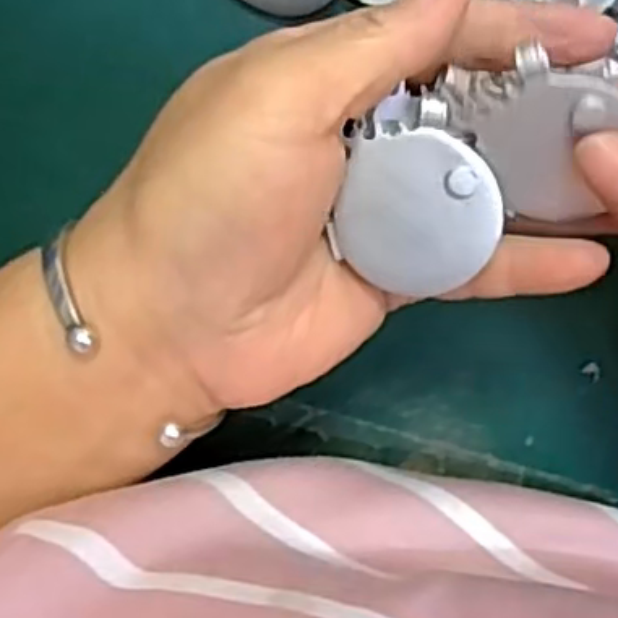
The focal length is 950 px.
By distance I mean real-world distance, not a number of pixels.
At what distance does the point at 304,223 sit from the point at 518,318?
0.121m

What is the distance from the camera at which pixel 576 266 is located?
0.224m

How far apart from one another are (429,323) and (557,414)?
0.051 metres

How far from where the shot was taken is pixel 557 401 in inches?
11.94

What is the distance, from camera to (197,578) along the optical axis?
0.216 m

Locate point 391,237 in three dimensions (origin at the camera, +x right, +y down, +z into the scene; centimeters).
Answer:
(2.0, -1.7, 22.3)

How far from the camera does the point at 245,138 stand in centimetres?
19.0

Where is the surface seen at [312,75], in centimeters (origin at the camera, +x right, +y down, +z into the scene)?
(0.1, -4.8, 19.3)

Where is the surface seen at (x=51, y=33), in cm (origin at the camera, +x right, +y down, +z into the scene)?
(-7.8, -8.5, 29.4)

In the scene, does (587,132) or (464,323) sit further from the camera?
(464,323)

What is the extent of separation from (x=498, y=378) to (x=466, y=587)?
0.278 ft

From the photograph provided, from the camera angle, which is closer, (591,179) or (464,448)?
(591,179)

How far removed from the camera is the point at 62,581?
20.3cm

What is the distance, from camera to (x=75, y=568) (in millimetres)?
205

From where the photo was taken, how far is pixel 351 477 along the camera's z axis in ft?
0.841

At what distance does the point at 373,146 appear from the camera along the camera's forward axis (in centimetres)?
21.8

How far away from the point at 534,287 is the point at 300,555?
84mm

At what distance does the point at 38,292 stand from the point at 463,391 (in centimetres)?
14.5

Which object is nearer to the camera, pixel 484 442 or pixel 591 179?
pixel 591 179

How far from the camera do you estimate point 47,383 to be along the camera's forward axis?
0.210 m

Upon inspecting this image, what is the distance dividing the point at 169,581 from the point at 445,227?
9.7 centimetres
